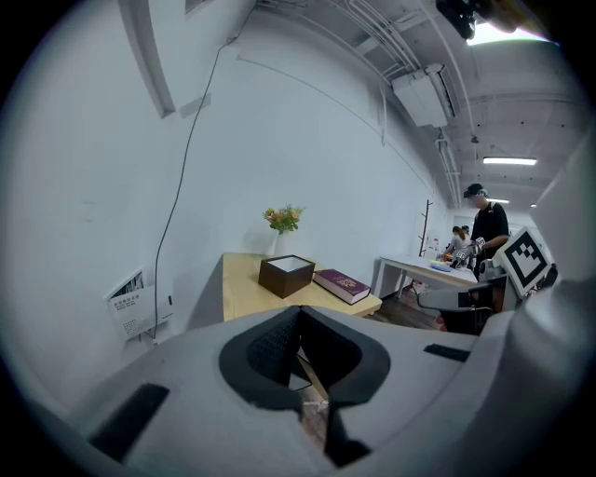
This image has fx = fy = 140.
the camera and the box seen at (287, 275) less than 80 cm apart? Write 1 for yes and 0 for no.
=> 1
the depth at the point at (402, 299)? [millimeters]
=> roughly 1897 mm
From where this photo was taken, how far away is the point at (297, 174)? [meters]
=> roughly 0.870 m
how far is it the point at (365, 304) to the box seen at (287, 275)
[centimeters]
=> roughly 33.1 cm
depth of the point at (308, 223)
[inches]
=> roughly 38.0 in
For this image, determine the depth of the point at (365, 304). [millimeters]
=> roughly 485 mm
